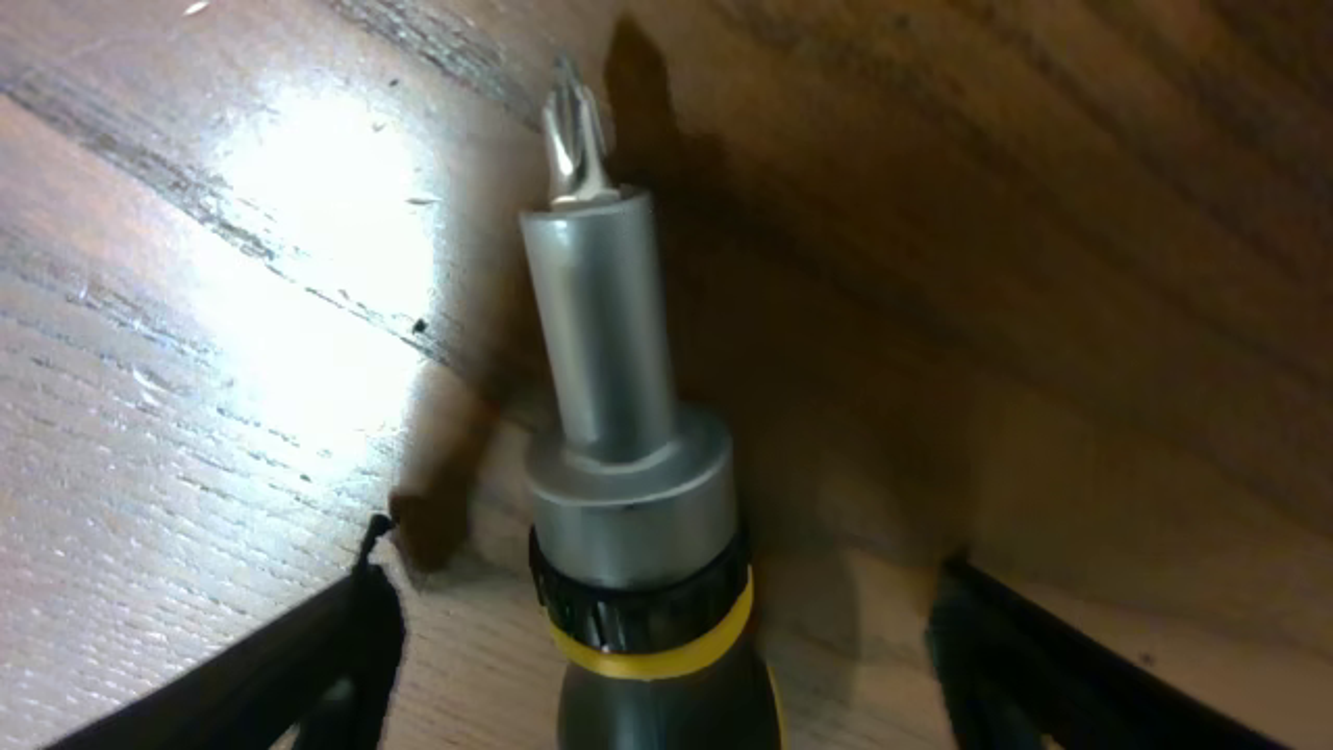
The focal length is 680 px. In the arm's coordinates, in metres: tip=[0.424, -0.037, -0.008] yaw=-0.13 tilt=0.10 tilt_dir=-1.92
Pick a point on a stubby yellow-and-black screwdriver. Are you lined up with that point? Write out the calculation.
Stubby yellow-and-black screwdriver: at (640, 555)
Where the gripper would land: (660, 592)
Error right in the picture ≈ -0.002 m
Error up in the picture ≈ 0.029 m
Picture right, in the arm's axes = (cos(yaw), sin(yaw)) = (cos(-0.13), sin(-0.13)) = (0.992, -0.130)
Picture up, in the arm's axes = (-sin(yaw), cos(yaw)) = (0.130, 0.992)
Move = error right × picture right + error up × picture up = -0.002 × (0.992, -0.130) + 0.029 × (0.130, 0.992) = (0.002, 0.029) m
New position = tip + move = (0.424, -0.037) + (0.002, 0.029) = (0.426, -0.008) m
Length of the move = √(0.002² + 0.029²) = 0.029 m
Lined up (within 0.02 m)? 0.029 ≥ 0.02, so no
